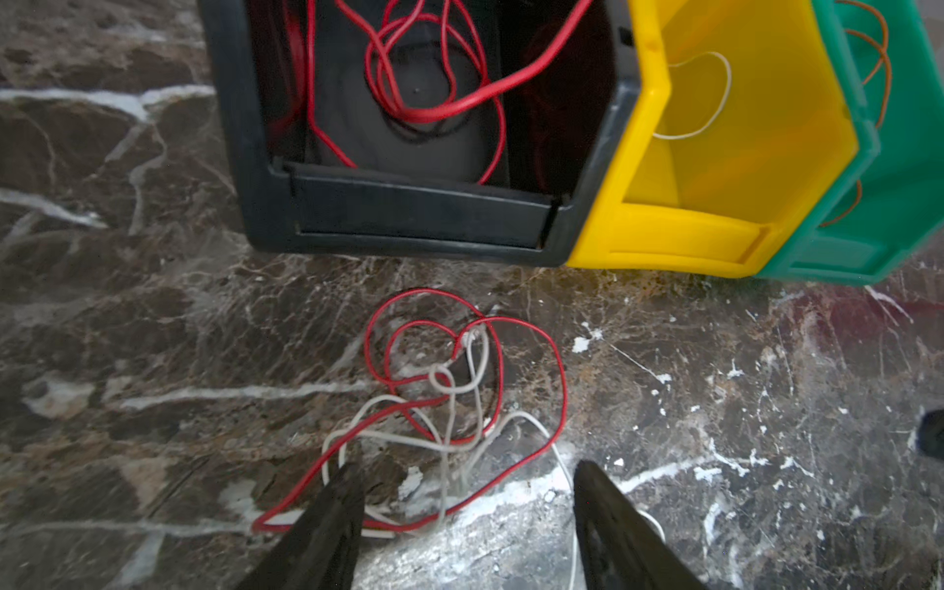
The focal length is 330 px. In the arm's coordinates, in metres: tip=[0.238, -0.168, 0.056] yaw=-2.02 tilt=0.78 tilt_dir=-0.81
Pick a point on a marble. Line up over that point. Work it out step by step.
Marble: pixel (182, 361)
Where the gripper would land: (431, 452)
Offset right in the picture ~ -0.092 m
Offset up in the picture ~ 0.034 m
Picture right, in the arm's axes = (cos(yaw), sin(yaw)) = (cos(-2.02), sin(-2.02)) = (-0.434, -0.901)
Picture up, in the arm's axes = (-sin(yaw), cos(yaw)) = (0.901, -0.434)
Move = offset right * picture right + offset up * picture up = -0.092 * (-0.434, -0.901) + 0.034 * (0.901, -0.434) = (0.071, 0.068) m
Goal = tip + move = (0.238, -0.168) + (0.071, 0.068) = (0.309, -0.100) m
Distance to move = sqrt(0.071**2 + 0.068**2) = 0.098 m
Lined up to begin with (within 0.02 m)? 0.098 >= 0.02, so no
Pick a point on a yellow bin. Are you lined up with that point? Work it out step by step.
Yellow bin: pixel (703, 201)
Where the gripper would land: (431, 452)
Offset right in the picture ~ 0.158 m
Offset up in the picture ~ 0.124 m
Picture right, in the arm's axes = (cos(yaw), sin(yaw)) = (cos(-2.02), sin(-2.02)) = (-0.434, -0.901)
Picture up, in the arm's axes = (-sin(yaw), cos(yaw)) = (0.901, -0.434)
Move = offset right * picture right + offset up * picture up = 0.158 * (-0.434, -0.901) + 0.124 * (0.901, -0.434) = (0.043, -0.196) m
Goal = tip + move = (0.238, -0.168) + (0.043, -0.196) = (0.281, -0.364) m
Distance to move = sqrt(0.043**2 + (-0.196)**2) = 0.201 m
Lined up (within 0.02 m)? 0.201 >= 0.02, so no
